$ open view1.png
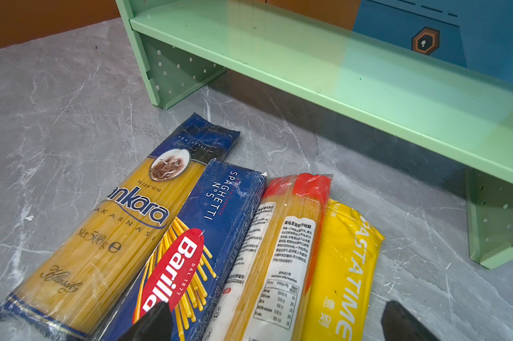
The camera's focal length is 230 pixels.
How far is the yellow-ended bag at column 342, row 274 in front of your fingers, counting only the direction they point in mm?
90
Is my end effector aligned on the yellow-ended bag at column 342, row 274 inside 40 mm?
no
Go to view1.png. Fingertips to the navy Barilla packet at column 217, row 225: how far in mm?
141
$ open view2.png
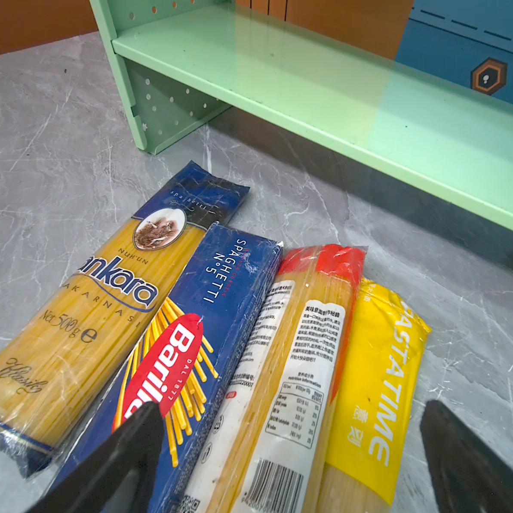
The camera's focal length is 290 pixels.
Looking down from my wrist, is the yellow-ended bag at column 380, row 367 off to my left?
no
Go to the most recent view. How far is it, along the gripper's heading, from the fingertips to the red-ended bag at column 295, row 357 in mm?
87
